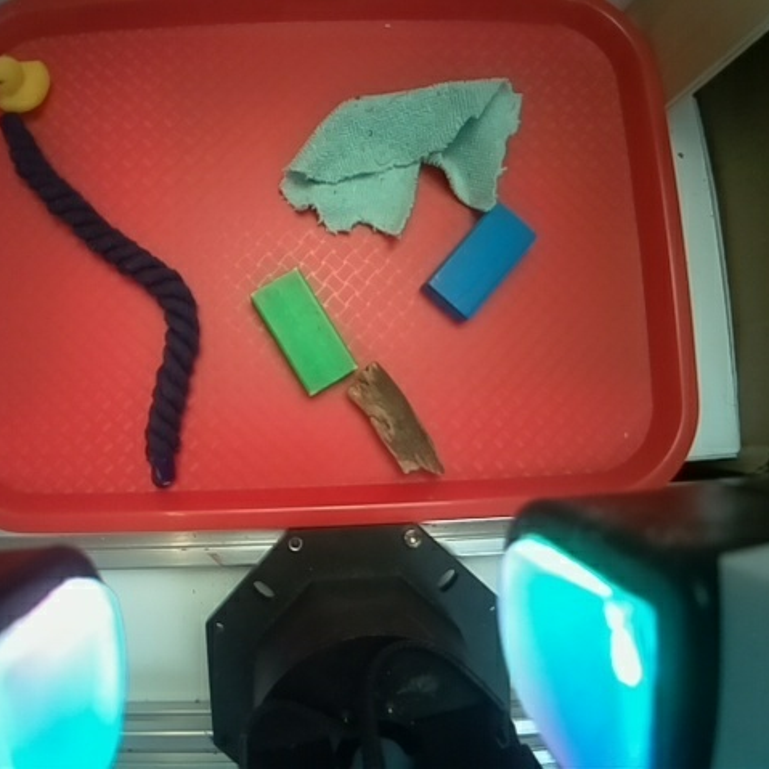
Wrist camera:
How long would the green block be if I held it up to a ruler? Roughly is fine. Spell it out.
sixty-four millimetres
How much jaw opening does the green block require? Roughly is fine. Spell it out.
thirty millimetres
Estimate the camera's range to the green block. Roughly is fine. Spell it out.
two hundred eighty-seven millimetres
